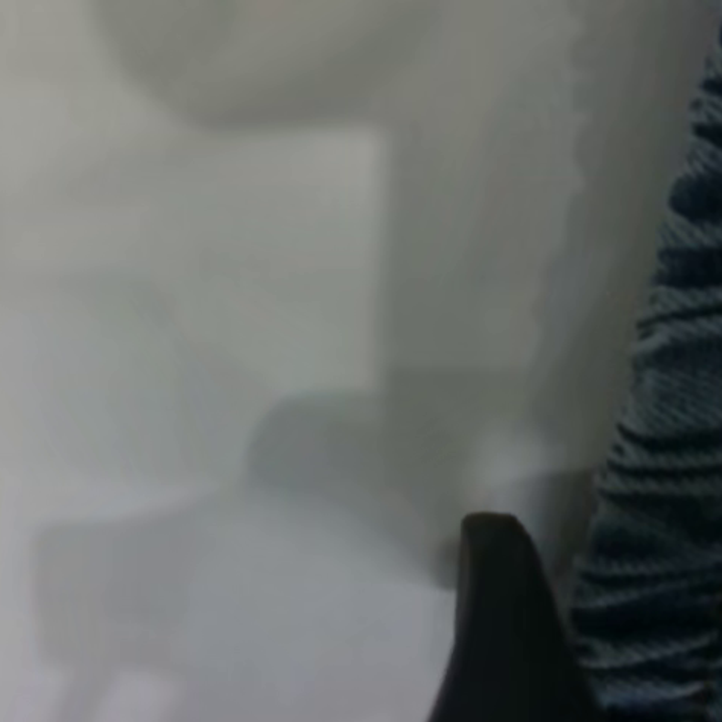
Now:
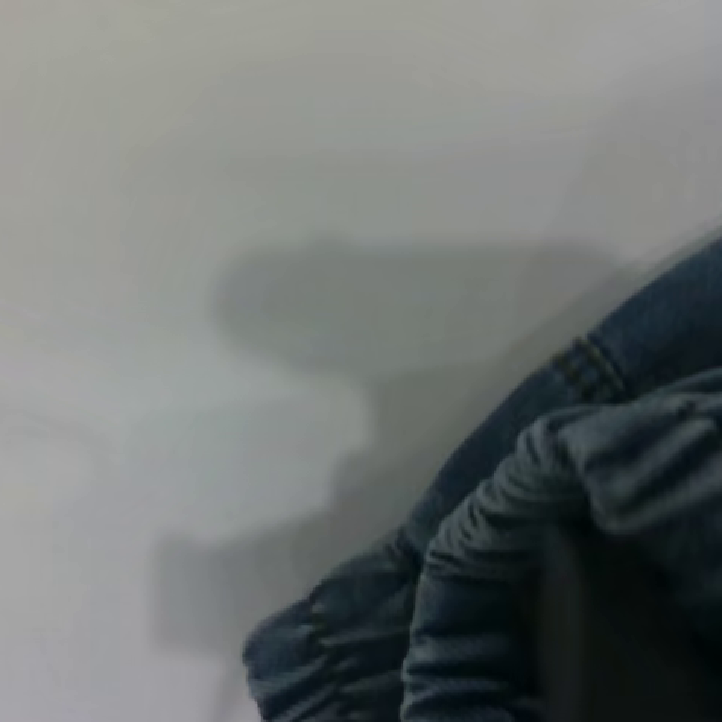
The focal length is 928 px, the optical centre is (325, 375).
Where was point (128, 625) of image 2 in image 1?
out of view
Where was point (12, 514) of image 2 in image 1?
out of view
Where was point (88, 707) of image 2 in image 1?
out of view
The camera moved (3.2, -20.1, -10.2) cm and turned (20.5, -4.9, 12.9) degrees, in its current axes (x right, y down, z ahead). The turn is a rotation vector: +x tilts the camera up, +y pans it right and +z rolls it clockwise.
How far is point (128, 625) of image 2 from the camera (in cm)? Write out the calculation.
In image 1: out of view, so can't triangulate
Depth ≈ 21.6 cm
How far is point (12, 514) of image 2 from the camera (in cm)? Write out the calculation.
In image 1: out of view, so can't triangulate
Depth ≈ 21.8 cm
